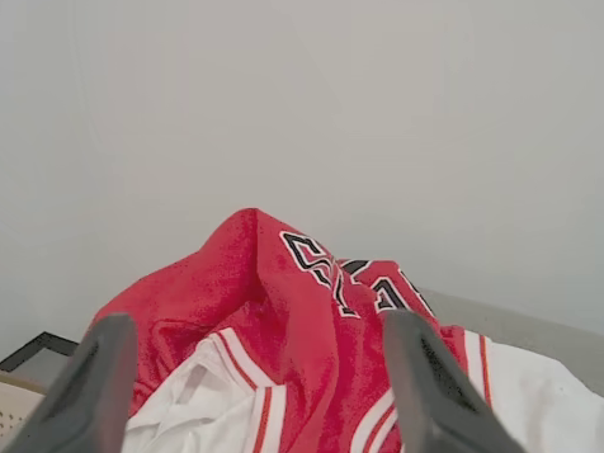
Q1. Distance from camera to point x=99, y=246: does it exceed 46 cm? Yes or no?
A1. Yes.

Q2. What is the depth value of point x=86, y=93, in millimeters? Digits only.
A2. 743

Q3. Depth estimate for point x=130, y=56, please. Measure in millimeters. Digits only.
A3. 701

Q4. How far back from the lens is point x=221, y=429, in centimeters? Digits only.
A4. 30.0

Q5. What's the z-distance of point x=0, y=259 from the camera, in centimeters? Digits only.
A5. 83.2

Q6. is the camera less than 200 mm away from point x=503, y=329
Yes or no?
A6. No.

